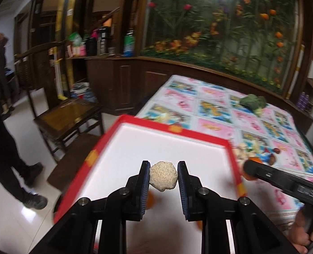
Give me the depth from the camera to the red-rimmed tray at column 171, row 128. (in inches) Roughly 12.1 in from the viewpoint.
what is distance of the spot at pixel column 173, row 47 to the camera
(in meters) The depth is 1.256 m.
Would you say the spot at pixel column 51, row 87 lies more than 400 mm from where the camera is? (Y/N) Y
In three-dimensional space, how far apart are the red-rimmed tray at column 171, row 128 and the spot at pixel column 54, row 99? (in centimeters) approx 99.8 cm
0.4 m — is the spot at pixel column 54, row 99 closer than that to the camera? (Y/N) N
